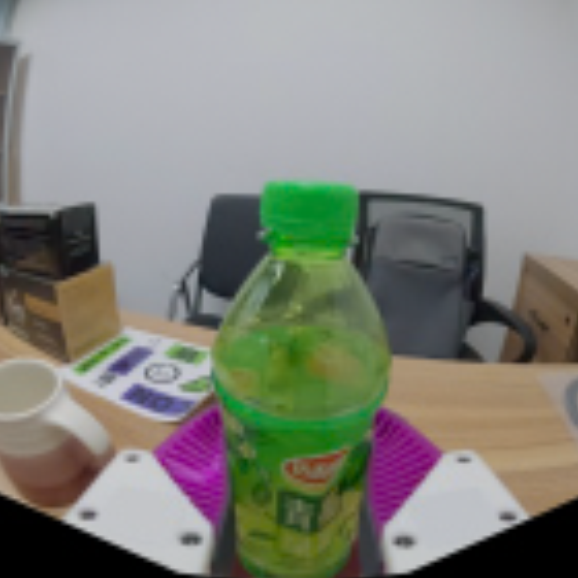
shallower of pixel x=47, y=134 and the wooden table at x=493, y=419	The wooden table at x=493, y=419
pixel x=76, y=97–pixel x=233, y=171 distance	4 ft
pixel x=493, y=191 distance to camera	4 ft
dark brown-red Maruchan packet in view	False
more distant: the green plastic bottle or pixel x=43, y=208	Pixel x=43, y=208
